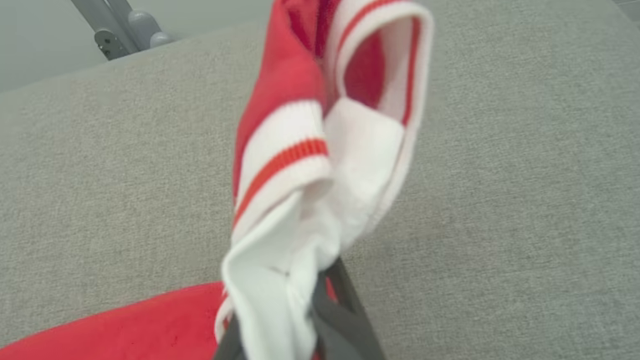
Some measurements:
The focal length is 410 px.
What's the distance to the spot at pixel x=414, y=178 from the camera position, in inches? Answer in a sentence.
The distance from the camera to the spot at pixel x=414, y=178 is 9.5 in.
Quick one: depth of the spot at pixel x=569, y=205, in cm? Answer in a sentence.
The distance between the lens and the spot at pixel x=569, y=205 is 22.4 cm.
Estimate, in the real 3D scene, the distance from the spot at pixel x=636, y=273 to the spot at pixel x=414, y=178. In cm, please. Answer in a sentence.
The Euclidean distance from the spot at pixel x=636, y=273 to the spot at pixel x=414, y=178 measures 11.3 cm.
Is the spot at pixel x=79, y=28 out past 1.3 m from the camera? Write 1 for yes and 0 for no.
0
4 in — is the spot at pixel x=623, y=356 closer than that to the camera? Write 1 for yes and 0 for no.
0
